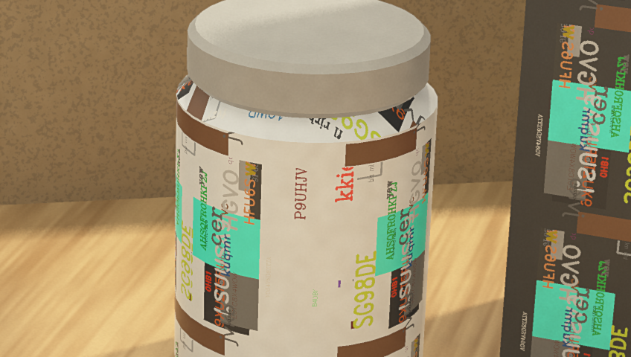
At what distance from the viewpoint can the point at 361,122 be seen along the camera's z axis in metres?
0.565

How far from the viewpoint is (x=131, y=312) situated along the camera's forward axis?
2.161 ft

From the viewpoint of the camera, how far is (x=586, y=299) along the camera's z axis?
0.609m

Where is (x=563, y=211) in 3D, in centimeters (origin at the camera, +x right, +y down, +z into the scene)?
(7.0, 0.9, 60.1)

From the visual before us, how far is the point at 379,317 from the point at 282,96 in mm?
71

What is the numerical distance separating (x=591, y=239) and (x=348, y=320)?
7.4cm

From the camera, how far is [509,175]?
0.764 meters

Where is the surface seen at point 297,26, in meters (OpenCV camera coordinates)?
(-0.005, -0.042, 0.584)

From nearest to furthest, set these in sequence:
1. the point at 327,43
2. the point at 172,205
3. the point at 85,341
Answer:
1. the point at 327,43
2. the point at 85,341
3. the point at 172,205

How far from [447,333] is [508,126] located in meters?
0.127

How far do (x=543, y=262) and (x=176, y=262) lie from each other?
104 millimetres

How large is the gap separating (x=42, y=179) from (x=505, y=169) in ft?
0.538

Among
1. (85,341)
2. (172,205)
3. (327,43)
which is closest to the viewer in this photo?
(327,43)

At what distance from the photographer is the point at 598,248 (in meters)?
0.602

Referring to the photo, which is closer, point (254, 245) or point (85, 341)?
point (254, 245)

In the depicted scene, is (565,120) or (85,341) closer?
(565,120)

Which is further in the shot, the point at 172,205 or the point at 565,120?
the point at 172,205

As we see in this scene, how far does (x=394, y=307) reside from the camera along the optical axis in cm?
59.0

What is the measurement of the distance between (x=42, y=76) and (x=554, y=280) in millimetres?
202

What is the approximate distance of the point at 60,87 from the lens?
71.9 centimetres

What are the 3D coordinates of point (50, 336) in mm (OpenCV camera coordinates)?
(-79, 47, 642)

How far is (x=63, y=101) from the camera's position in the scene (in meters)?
0.721

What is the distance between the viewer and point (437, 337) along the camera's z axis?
65.0 cm
